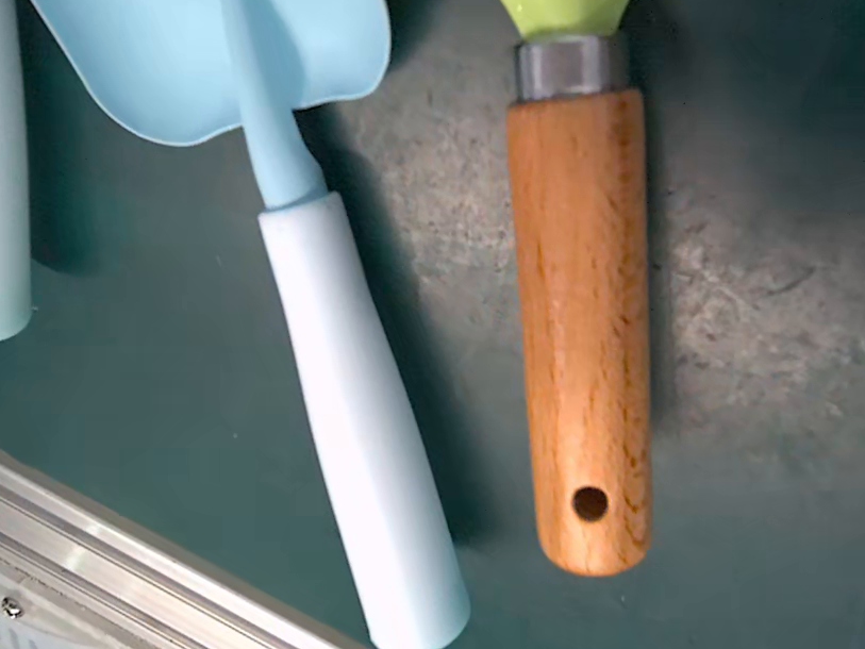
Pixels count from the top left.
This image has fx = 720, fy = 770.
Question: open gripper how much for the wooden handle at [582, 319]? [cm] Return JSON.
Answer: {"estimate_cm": 2.1}

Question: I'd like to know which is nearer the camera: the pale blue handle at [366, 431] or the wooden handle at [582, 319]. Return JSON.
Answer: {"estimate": "wooden handle"}

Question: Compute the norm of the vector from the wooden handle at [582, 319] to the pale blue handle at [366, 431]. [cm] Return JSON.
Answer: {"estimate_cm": 5.6}

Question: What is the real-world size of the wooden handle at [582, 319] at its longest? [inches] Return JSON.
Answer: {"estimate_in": 3.0}

